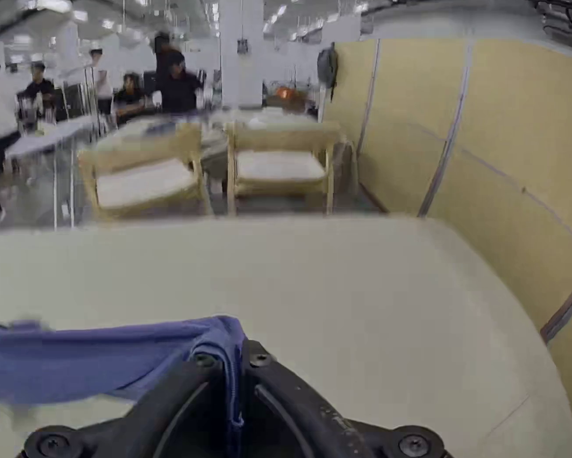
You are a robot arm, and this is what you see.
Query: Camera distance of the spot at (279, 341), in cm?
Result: Close to 42.9 centimeters.
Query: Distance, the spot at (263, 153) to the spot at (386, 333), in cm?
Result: Estimated: 119.9 centimeters.
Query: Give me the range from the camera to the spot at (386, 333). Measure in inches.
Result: Maybe 18.4 inches.
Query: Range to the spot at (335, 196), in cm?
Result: Close to 191.0 centimeters.
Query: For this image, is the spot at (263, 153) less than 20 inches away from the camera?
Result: no
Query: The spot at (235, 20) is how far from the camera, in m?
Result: I'd estimate 4.423 meters.
